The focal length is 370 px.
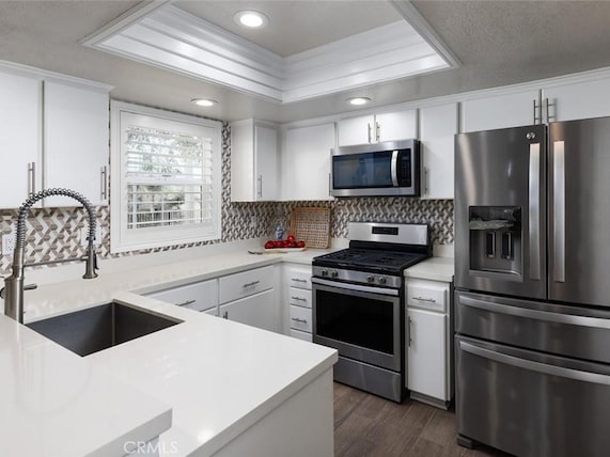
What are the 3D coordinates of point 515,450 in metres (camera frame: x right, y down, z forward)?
(1.06, 1.12, 1.87)

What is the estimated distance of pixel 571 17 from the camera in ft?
4.97

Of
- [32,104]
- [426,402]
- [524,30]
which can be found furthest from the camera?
[426,402]

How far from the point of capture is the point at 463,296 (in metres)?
2.03

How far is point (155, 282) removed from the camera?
2.24 metres

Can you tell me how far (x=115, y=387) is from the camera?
26.8 inches

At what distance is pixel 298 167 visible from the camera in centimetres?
337

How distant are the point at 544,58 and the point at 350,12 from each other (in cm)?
103

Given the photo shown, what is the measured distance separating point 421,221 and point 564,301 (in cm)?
137

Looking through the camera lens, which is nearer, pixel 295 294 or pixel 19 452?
pixel 19 452

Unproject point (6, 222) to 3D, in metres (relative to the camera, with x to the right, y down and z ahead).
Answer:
(-1.69, -0.03, 2.13)

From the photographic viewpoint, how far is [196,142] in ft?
10.4

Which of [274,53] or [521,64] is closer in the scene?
[521,64]

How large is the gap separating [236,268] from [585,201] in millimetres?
2087

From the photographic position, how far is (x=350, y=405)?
8.11 ft

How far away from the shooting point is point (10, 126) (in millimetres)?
1898

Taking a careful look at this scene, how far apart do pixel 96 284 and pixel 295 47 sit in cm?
191

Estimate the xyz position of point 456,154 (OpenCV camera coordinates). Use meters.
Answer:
(0.82, -0.40, 2.02)

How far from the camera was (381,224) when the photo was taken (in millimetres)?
3101

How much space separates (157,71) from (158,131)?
35.9 inches

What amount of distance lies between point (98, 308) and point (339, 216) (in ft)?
7.26

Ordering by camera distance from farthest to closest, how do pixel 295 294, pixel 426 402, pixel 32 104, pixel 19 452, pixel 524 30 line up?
pixel 295 294 → pixel 426 402 → pixel 32 104 → pixel 524 30 → pixel 19 452

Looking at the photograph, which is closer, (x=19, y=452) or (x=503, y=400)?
(x=19, y=452)
